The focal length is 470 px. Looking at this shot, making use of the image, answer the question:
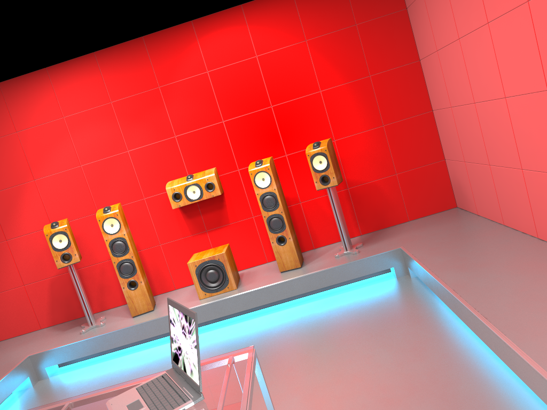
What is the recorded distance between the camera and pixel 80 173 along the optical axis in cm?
476

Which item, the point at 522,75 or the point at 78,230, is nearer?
the point at 522,75

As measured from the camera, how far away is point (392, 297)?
369 cm

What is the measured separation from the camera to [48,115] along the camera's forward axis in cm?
468

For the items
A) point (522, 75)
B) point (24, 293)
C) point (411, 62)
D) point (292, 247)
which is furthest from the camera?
point (24, 293)

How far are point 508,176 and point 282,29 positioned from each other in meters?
2.45

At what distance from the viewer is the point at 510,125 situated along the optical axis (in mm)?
3202

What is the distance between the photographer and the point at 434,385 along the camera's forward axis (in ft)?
7.98

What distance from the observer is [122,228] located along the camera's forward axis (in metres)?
4.29

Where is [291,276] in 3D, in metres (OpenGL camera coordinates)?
(0.16, -0.63, -4.17)

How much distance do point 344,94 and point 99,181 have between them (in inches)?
102

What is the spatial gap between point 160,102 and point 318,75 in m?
1.57

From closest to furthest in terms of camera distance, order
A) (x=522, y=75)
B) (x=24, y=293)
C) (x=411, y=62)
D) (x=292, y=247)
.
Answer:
(x=522, y=75) < (x=292, y=247) < (x=411, y=62) < (x=24, y=293)

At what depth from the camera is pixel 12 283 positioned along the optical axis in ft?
16.2

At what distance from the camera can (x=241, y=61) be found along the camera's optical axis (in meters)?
4.59

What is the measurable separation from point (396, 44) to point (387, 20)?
9.3 inches

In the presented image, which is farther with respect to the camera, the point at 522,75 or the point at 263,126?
the point at 263,126

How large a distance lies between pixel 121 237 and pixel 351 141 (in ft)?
7.94

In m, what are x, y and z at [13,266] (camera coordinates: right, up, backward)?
(-2.70, -0.63, -4.91)

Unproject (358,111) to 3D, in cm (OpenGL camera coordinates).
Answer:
(84, 92, -465)

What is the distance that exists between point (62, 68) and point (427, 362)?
4.15 m

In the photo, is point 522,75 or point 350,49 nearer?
point 522,75

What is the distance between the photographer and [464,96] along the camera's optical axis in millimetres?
3802
